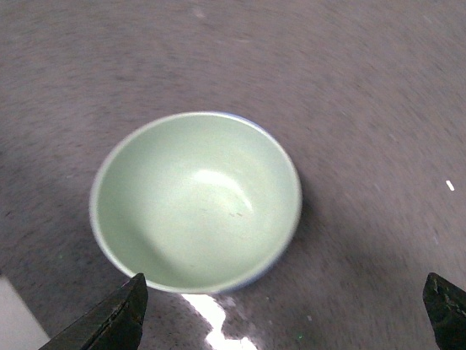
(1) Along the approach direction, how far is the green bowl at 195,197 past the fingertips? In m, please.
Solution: 0.164m
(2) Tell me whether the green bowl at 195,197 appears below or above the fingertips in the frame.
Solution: above
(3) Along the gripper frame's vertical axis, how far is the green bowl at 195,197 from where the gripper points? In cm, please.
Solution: 6.1cm down
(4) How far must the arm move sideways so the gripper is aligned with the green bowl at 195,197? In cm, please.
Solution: 5.4cm left
